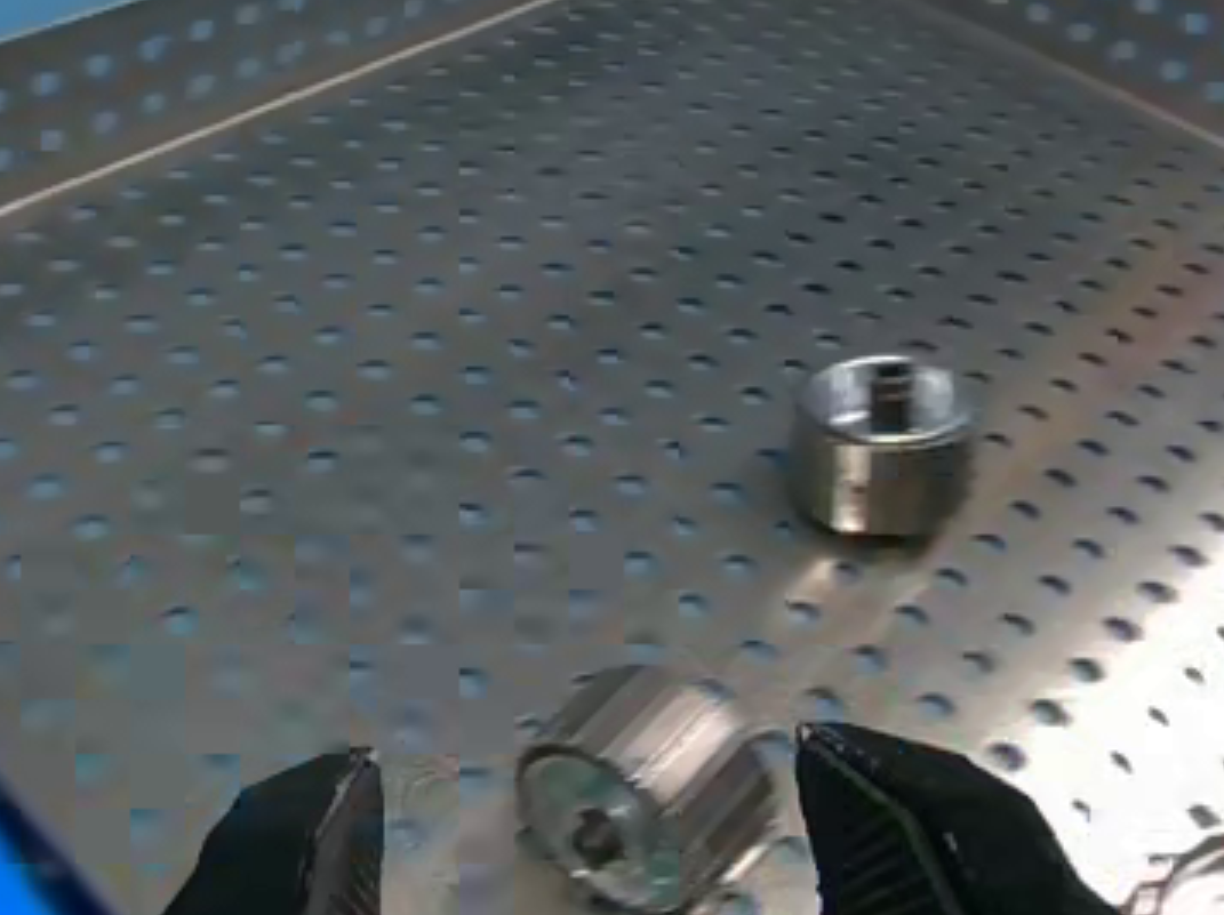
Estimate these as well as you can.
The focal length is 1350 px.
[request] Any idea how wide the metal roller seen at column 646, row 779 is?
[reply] 1.4 inches
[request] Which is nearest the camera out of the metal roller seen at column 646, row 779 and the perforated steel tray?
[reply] the metal roller
